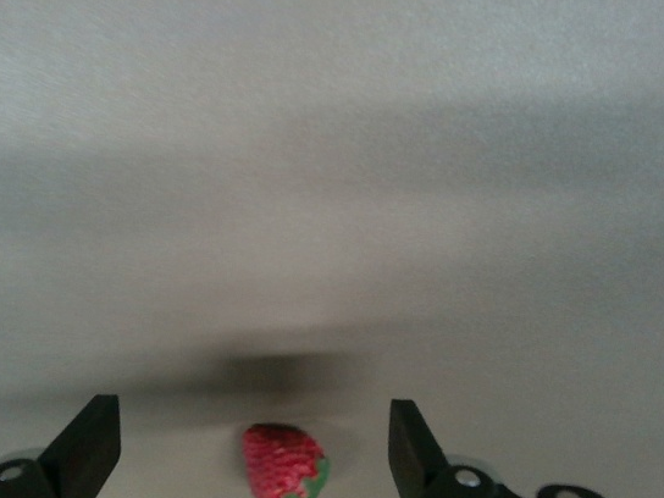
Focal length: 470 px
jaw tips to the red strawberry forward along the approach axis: 1 cm.
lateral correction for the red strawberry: 1 cm right.
